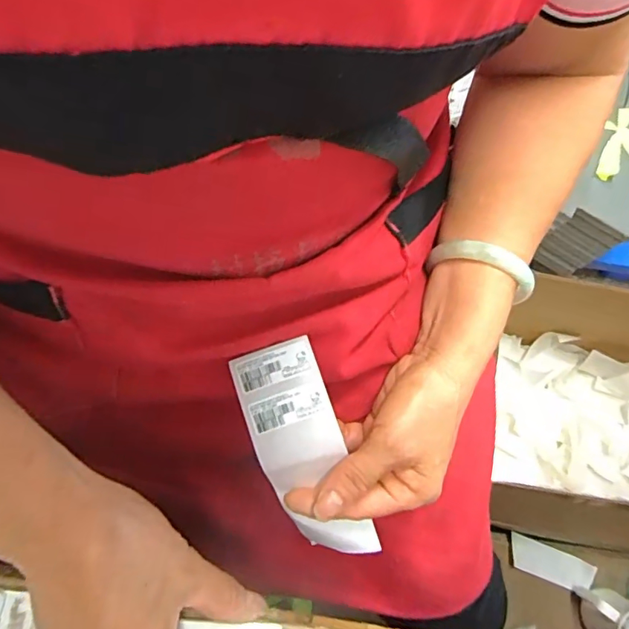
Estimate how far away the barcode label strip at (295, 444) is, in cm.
30.2
